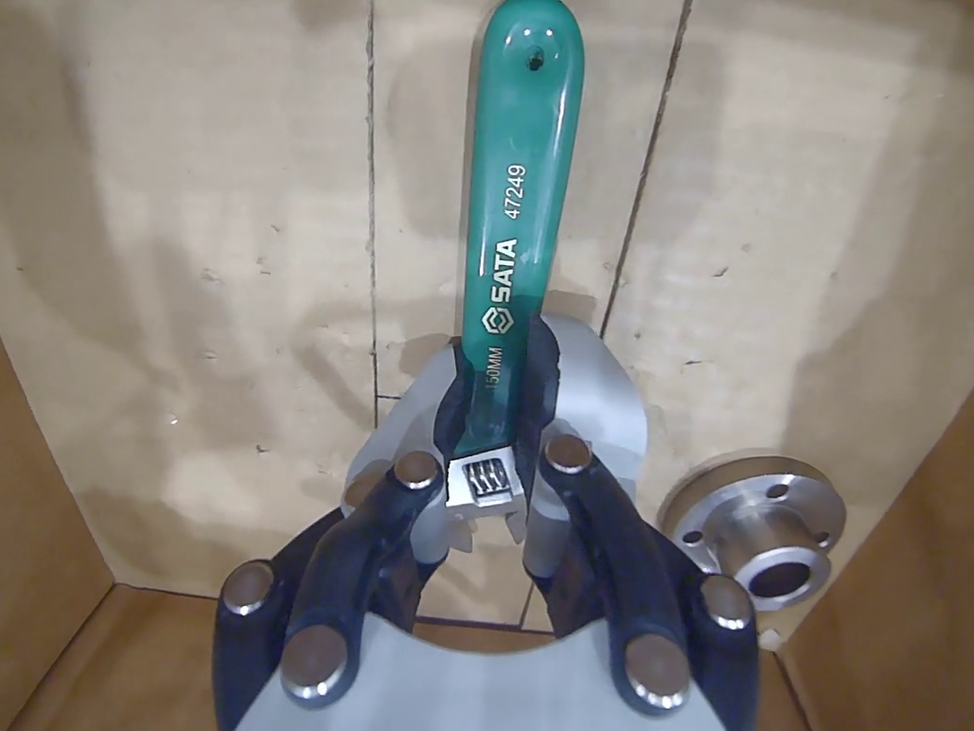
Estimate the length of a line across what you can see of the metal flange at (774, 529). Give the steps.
Actual size ≈ 4.8 cm
Edge pixels: (695, 469), (830, 572)
Apparent size = √((830 − 695)² + (572 − 469)²) = 170 px
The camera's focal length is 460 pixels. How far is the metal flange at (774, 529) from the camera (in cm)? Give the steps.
Distance from the camera = focal length × actual size ÷ apparent size = 460 × 4.8 ÷ 170 = 13.0 cm
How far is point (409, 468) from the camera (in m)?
0.085
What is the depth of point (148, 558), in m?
0.176
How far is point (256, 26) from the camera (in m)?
0.090
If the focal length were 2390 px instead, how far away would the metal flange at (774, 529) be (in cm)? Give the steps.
Distance from the camera = focal length × actual size ÷ apparent size = 2390 × 4.8 ÷ 170 = 67.5 cm
